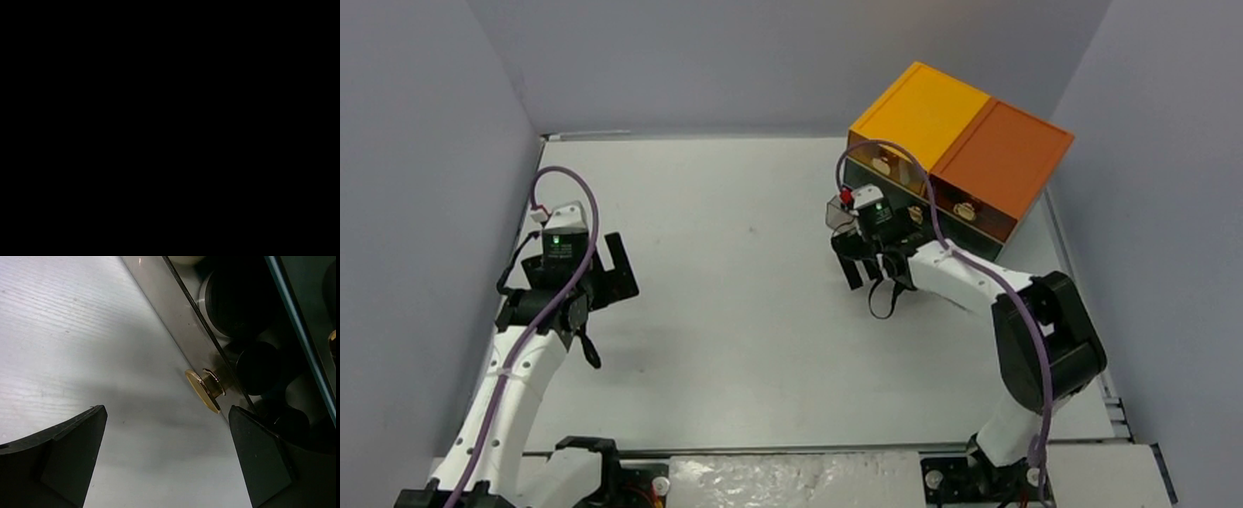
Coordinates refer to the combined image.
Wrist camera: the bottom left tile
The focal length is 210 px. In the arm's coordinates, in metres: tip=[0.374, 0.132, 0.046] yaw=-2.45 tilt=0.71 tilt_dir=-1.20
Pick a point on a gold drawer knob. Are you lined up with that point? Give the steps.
Gold drawer knob: pixel (204, 391)
Where the gripper would land if lowered vertically: (154, 394)
Gap right in the image ≈ 0.036 m
Gap up in the image ≈ 0.008 m
Image right, in the arm's axes = (cos(yaw), sin(yaw)) = (cos(-2.45), sin(-2.45)) = (-0.770, -0.638)
Image up, in the arm's axes = (-sin(yaw), cos(yaw)) = (0.638, -0.770)
Move = gap right · image right + gap up · image up = 0.036 · (-0.770, -0.638) + 0.008 · (0.638, -0.770) = (-0.023, -0.029) m
New position = tip + move = (0.374, 0.132) + (-0.023, -0.029) = (0.351, 0.103) m
Length of the move = √((-0.023)² + (-0.029)²) = 0.037 m
Lined up (within 0.02 m)? 0.037 ≥ 0.02, so no
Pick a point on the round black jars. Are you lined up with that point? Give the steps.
Round black jars: pixel (239, 300)
Where the gripper would land if lowered vertically: (154, 394)
Gap right in the image ≈ 0.059 m
Gap up in the image ≈ 0.079 m
Image right, in the arm's axes = (cos(yaw), sin(yaw)) = (cos(-2.45), sin(-2.45)) = (-0.770, -0.638)
Image up, in the arm's axes = (-sin(yaw), cos(yaw)) = (0.638, -0.770)
Move = gap right · image right + gap up · image up = 0.059 · (-0.770, -0.638) + 0.079 · (0.638, -0.770) = (0.005, -0.098) m
New position = tip + move = (0.374, 0.132) + (0.005, -0.098) = (0.379, 0.034) m
Length of the move = √(0.005² + (-0.098)²) = 0.098 m
Lined up (within 0.02 m)? 0.098 ≥ 0.02, so no
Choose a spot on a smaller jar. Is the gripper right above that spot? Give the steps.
Smaller jar: pixel (257, 367)
Where the gripper would land if lowered vertically: (154, 394)
Gap right in the image ≈ 0.075 m
Gap up in the image ≈ 0.028 m
Image right, in the arm's axes = (cos(yaw), sin(yaw)) = (cos(-2.45), sin(-2.45)) = (-0.770, -0.638)
Image up, in the arm's axes = (-sin(yaw), cos(yaw)) = (0.638, -0.770)
Move = gap right · image right + gap up · image up = 0.075 · (-0.770, -0.638) + 0.028 · (0.638, -0.770) = (-0.040, -0.069) m
New position = tip + move = (0.374, 0.132) + (-0.040, -0.069) = (0.334, 0.063) m
Length of the move = √((-0.040)² + (-0.069)²) = 0.080 m
Lined up (within 0.02 m)? 0.080 ≥ 0.02, so no
